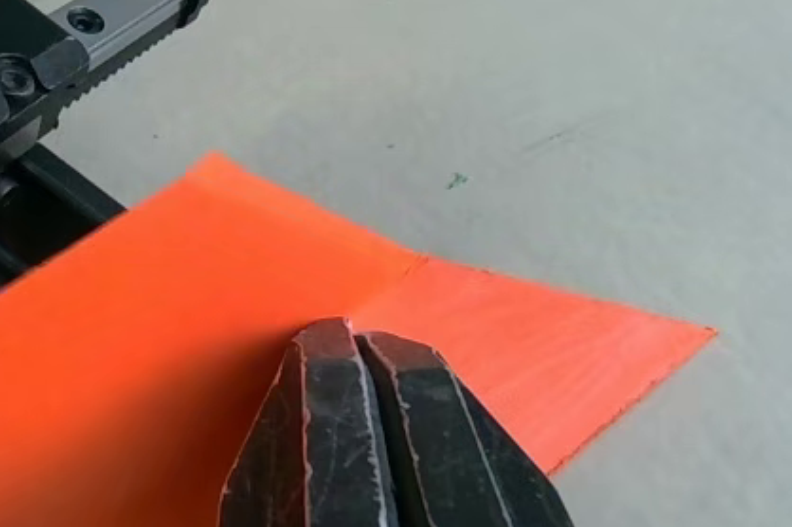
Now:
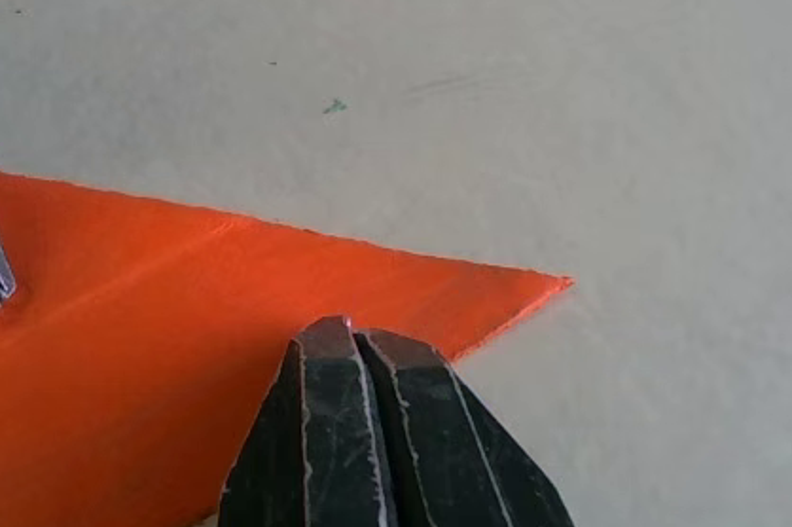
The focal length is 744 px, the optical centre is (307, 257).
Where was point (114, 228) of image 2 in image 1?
hidden
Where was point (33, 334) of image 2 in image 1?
hidden
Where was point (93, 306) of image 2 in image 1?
hidden
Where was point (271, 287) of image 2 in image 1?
hidden
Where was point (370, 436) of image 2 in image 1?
on the gripper
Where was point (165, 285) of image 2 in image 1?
hidden
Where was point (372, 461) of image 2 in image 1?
on the gripper
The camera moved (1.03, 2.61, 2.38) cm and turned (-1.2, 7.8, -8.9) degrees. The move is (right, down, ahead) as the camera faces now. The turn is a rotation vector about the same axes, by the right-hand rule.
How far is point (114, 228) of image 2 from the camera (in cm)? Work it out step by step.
Same point in image 1: hidden, so can't triangulate
Estimated depth ~ 12.1 cm
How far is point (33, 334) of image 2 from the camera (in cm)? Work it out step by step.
Same point in image 1: hidden, so can't triangulate
Estimated depth ~ 10.9 cm
